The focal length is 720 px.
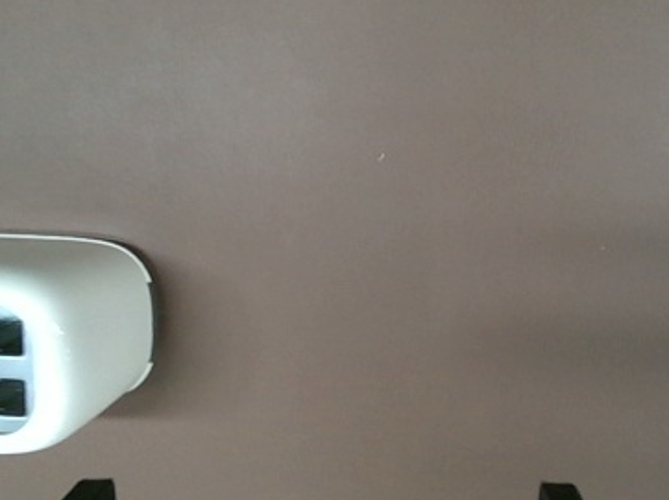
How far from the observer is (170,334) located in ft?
2.07

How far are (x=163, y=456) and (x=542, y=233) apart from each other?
0.39m

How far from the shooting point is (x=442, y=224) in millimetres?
592

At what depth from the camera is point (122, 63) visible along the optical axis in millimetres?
603

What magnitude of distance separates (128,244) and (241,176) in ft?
0.38

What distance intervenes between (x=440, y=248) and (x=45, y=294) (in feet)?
0.99

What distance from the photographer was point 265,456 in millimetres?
635

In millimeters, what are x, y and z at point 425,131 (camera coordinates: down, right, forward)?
(-97, 75, 584)

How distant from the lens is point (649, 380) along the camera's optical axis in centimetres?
59.0

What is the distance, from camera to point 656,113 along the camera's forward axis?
1.843ft

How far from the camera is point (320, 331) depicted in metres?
0.61

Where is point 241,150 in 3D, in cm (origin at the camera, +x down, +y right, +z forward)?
(-8.3, -7.7, 60.2)

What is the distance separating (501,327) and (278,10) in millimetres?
320

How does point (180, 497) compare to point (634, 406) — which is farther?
point (180, 497)

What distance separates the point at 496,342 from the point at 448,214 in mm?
116

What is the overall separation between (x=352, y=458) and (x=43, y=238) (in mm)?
326

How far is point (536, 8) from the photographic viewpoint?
1.842 ft

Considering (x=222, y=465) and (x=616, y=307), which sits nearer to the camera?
(x=616, y=307)

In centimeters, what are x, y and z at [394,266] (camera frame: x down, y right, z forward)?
(1.4, 5.1, 60.1)

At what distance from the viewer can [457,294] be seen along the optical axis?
1.963 feet
